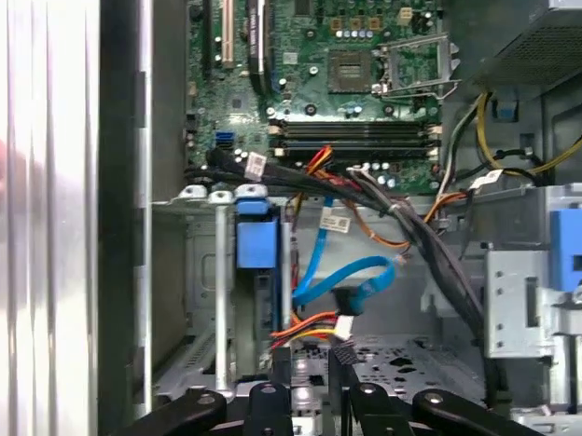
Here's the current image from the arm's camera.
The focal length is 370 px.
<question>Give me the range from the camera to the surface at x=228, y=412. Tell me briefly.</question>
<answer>I'd estimate 100 mm.</answer>
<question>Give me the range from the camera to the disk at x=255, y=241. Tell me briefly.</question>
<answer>I'd estimate 215 mm.</answer>
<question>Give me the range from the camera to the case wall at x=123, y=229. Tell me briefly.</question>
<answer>I'd estimate 197 mm.</answer>
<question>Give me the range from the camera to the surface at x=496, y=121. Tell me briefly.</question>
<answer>I'd estimate 371 mm.</answer>
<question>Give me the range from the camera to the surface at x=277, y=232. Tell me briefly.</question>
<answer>I'd estimate 222 mm.</answer>
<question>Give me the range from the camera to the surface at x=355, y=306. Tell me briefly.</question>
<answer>I'd estimate 221 mm.</answer>
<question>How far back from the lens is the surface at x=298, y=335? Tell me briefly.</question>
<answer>Approximately 218 mm.</answer>
